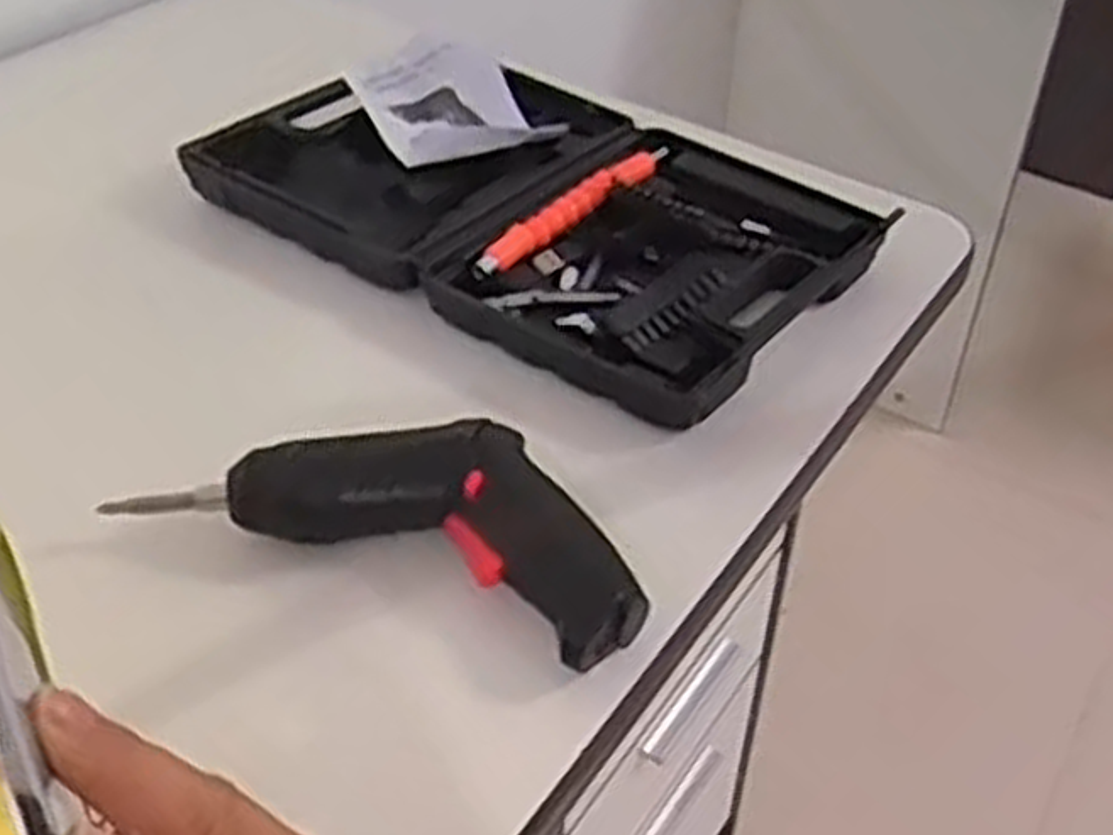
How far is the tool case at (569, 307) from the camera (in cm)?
70.8
